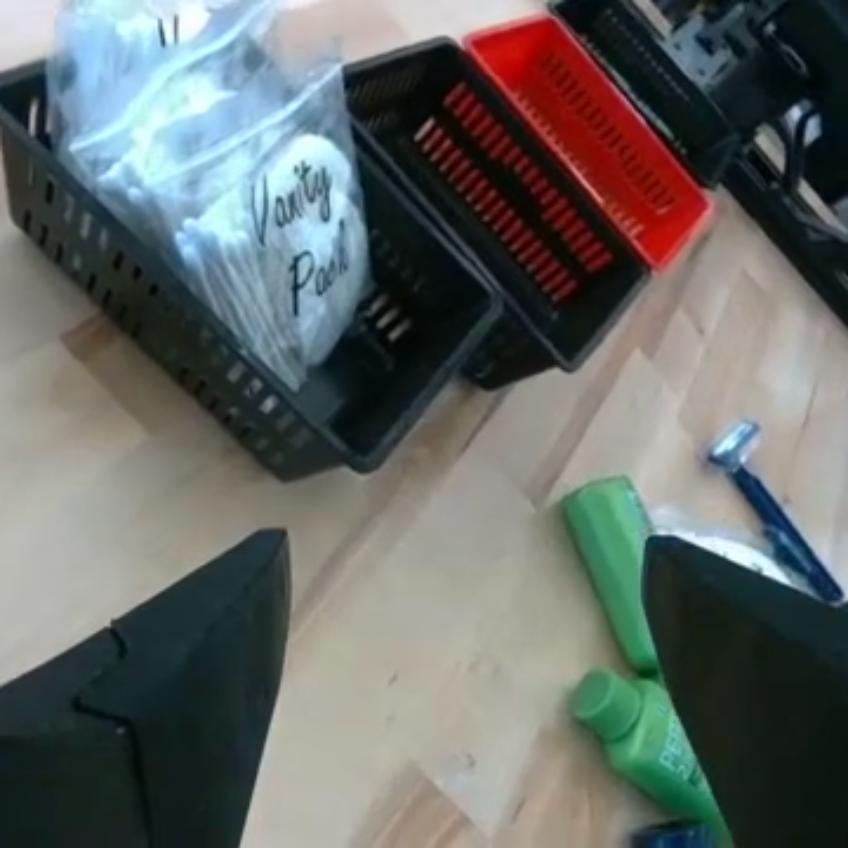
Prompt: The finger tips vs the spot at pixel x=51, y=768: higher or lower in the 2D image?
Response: higher

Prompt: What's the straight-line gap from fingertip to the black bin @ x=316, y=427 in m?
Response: 0.117 m

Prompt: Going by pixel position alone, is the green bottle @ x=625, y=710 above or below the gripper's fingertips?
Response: below

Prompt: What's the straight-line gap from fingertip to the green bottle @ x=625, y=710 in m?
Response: 0.201 m

